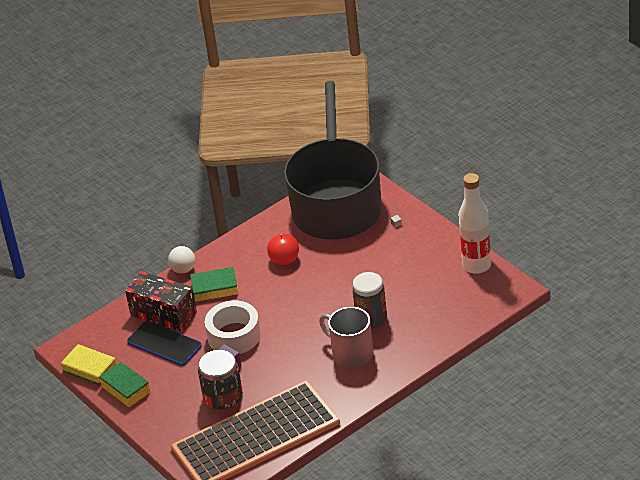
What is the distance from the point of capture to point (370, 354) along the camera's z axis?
13.583ft

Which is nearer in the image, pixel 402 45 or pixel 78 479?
pixel 78 479

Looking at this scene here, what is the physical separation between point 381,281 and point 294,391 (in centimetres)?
28.5

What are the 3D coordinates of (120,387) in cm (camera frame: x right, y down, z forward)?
(-39.1, 28.9, 411.4)

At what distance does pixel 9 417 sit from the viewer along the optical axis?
5.36m

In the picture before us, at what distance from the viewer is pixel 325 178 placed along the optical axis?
4.56 m

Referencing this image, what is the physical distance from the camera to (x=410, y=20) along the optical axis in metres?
6.48

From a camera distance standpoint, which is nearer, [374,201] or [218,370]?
[218,370]

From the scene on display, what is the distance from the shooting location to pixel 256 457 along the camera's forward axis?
3.96m

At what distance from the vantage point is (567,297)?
18.021ft

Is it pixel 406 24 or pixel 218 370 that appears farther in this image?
pixel 406 24

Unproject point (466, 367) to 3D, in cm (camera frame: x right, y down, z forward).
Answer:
(37.3, 32.4, 533.8)

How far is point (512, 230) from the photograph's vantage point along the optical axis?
5.71 meters

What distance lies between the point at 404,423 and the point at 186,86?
1575 millimetres

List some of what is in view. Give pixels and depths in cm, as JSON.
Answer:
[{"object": "ball", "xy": [181, 259], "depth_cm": 435.2}]

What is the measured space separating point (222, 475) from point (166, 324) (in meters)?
0.45

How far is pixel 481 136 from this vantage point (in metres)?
6.02

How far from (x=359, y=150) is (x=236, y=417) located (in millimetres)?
736
